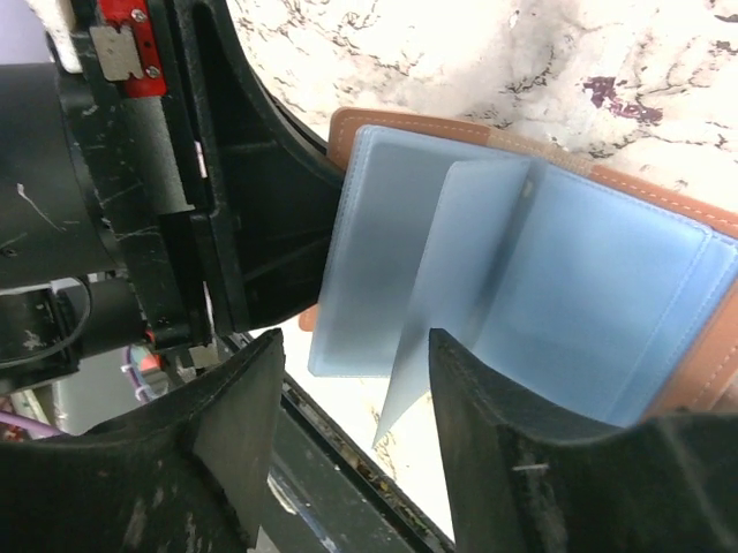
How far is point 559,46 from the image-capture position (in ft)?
0.478

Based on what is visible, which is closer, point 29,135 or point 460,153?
point 29,135

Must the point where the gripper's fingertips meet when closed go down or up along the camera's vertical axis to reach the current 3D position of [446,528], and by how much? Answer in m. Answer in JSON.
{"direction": "down", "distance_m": 0.107}

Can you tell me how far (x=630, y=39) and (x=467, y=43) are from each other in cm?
5.5

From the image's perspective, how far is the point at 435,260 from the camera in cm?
13.7

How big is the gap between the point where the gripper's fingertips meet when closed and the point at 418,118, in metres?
0.078

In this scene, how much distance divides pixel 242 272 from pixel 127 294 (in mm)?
303

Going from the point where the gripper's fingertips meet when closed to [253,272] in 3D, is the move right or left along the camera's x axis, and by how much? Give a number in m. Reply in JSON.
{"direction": "left", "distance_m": 0.031}

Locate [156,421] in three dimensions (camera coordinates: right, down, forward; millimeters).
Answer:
(-37, 24, 76)

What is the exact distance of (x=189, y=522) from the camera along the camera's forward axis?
2.76 inches

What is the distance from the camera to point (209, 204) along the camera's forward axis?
4.54 inches

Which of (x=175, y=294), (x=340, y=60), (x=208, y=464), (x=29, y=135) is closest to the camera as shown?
(x=208, y=464)

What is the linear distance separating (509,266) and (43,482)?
0.146m

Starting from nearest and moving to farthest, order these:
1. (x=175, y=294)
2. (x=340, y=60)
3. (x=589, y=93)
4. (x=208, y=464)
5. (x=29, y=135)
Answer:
(x=208, y=464) → (x=29, y=135) → (x=175, y=294) → (x=589, y=93) → (x=340, y=60)

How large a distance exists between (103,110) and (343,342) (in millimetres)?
103

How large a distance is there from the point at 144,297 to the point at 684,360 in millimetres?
155

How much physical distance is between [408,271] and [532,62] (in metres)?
0.082

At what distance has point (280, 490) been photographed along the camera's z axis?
0.325 metres

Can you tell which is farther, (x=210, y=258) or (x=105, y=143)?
(x=210, y=258)

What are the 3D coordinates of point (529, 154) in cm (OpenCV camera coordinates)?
(5.5, -4.4, 15.8)

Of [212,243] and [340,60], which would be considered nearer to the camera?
[212,243]

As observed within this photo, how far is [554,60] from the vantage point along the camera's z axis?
14.8 cm

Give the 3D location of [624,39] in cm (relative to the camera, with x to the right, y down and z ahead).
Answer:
(7.5, -7.2, 13.4)

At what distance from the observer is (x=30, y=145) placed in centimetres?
10.1

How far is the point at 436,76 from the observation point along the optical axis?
0.177m

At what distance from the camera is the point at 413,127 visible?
0.153 metres

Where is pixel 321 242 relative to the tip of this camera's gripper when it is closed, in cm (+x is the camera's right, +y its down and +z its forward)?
(-1.1, -3.2, 0.3)
